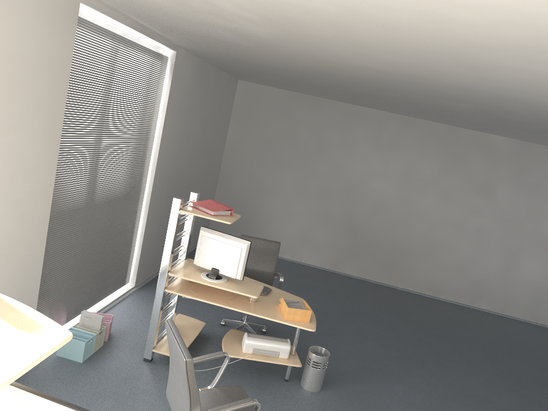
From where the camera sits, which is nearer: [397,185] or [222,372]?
[222,372]

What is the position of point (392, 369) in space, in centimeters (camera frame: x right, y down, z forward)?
(133, 184, 534)

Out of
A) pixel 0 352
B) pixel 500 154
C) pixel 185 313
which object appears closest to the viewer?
pixel 0 352

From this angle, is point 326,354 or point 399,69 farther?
point 326,354

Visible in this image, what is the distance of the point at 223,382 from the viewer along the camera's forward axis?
4.33m

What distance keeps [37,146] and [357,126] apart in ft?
19.2

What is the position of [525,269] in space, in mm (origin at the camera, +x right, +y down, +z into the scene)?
(4320, 1099, 8159)

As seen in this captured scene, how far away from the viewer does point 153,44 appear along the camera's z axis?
514 cm

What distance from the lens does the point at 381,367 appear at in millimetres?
5319

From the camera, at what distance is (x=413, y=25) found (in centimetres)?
235

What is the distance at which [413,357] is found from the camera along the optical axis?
19.0ft

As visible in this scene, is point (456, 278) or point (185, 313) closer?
point (185, 313)

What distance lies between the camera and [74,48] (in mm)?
3665

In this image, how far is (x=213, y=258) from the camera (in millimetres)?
4356

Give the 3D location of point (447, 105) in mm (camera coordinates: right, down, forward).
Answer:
(1952, -1125, 5350)

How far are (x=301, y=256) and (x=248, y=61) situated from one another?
4.27m

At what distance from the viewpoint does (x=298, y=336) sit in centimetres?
451

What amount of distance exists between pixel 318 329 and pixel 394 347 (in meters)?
0.99

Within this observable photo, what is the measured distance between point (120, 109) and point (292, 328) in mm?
3234

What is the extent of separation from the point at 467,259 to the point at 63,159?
686 centimetres

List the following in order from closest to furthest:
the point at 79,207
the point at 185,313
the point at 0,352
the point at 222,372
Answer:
1. the point at 0,352
2. the point at 222,372
3. the point at 79,207
4. the point at 185,313

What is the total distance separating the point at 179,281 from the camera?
4.53m

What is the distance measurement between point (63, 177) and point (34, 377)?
1625 millimetres
